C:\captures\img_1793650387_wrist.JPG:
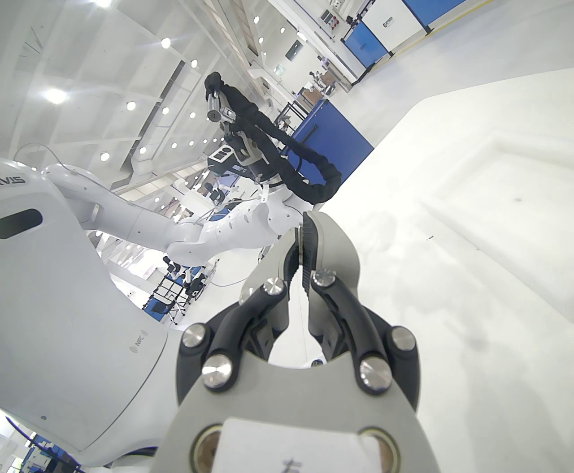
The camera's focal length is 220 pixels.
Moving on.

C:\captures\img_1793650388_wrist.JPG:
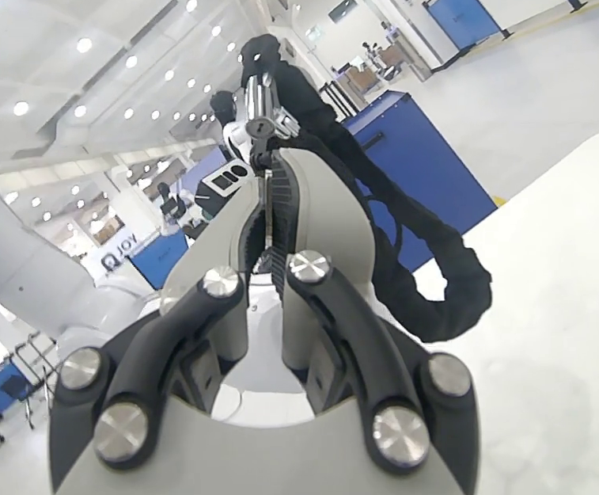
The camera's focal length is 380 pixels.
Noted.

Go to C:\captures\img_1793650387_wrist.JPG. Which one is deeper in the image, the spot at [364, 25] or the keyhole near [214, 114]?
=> The spot at [364, 25]
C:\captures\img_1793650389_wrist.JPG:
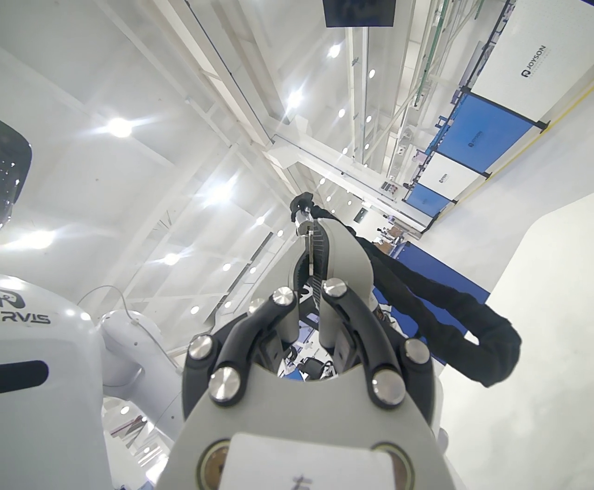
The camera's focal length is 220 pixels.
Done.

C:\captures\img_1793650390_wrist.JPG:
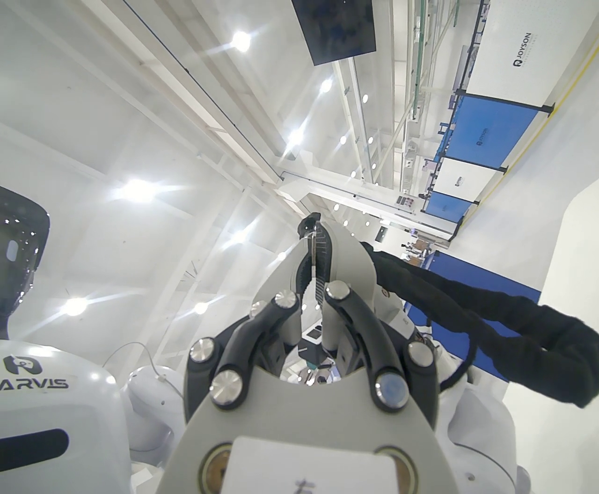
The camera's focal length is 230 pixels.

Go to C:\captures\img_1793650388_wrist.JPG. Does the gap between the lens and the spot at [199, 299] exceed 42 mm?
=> Yes
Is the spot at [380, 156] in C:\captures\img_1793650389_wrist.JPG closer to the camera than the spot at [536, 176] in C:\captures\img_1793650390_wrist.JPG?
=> No
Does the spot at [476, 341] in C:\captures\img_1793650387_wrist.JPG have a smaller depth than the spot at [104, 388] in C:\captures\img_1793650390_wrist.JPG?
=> Yes
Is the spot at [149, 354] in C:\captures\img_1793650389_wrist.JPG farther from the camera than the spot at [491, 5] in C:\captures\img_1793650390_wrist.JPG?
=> No
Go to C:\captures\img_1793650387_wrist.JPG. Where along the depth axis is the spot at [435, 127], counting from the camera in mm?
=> 531 mm
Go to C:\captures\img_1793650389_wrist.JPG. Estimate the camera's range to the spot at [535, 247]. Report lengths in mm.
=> 511 mm
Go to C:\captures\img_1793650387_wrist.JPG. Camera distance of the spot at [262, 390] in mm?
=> 60 mm
